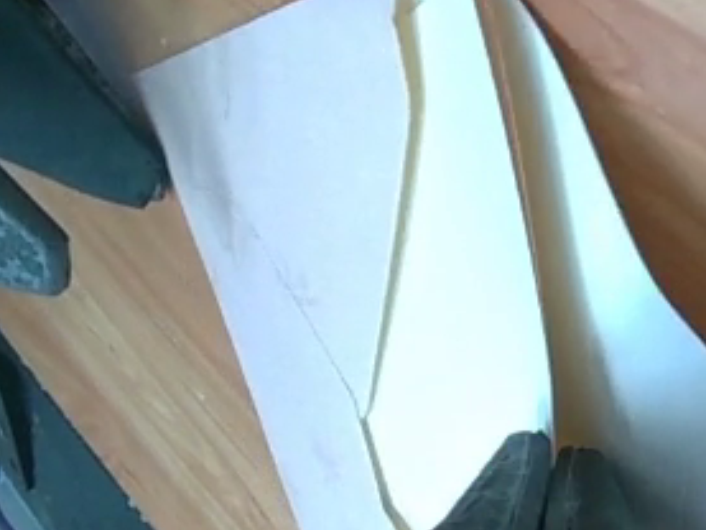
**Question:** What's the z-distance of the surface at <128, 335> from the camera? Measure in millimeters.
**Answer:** 325mm

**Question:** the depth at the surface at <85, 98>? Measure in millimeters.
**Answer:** 247mm

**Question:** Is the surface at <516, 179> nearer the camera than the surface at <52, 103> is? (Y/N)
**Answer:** Y

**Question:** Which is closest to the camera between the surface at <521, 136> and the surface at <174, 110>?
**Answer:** The surface at <521, 136>

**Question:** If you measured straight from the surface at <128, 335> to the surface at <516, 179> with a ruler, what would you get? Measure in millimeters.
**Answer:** 200mm

